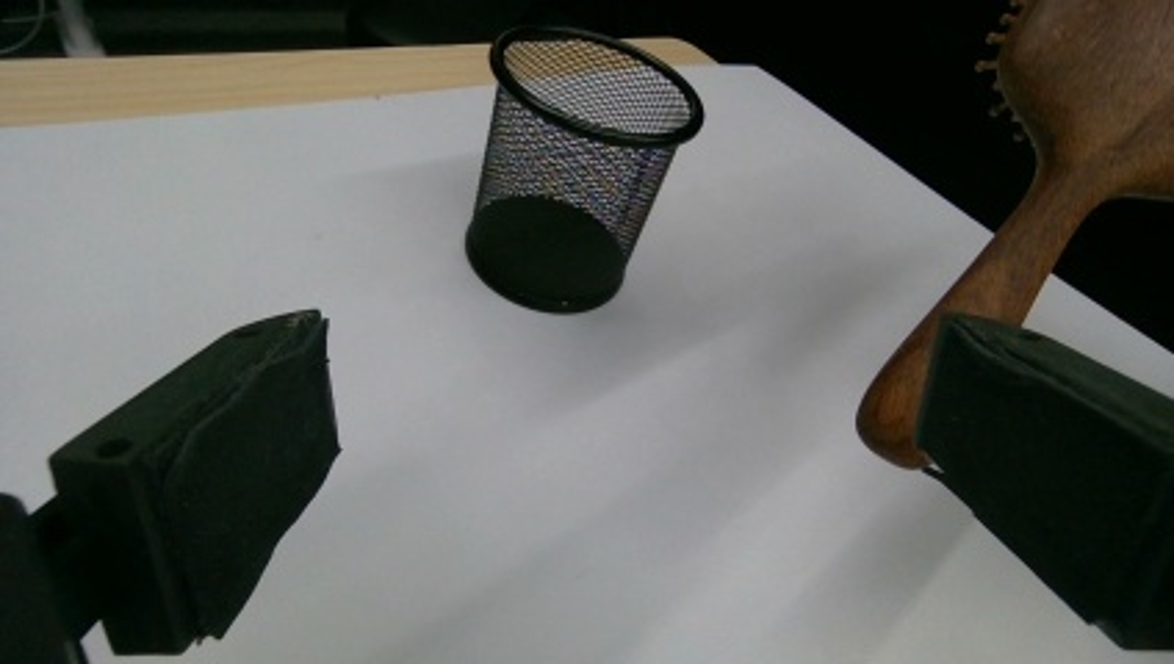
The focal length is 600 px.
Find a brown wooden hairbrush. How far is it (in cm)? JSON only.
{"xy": [1086, 48], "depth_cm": 17.6}
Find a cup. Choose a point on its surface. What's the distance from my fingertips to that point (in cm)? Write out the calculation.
Where the fingertips would meet: pixel (638, 372), depth ≈ 11.4 cm
Cup: pixel (596, 76), depth ≈ 27.5 cm
Forward = object depth - fingertip depth = 27.5 - 11.4 = 16.1 cm
Right of the fingertips ≈ -0.5 cm
Down from the fingertips ≈ -12.5 cm
Total distance = √(forward² + right² + down²) = √(16.1² + (-0.5)² + (-12.5)²) = 20.4 cm
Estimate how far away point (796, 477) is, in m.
0.263
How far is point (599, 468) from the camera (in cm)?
23.7
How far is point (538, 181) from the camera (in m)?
0.239
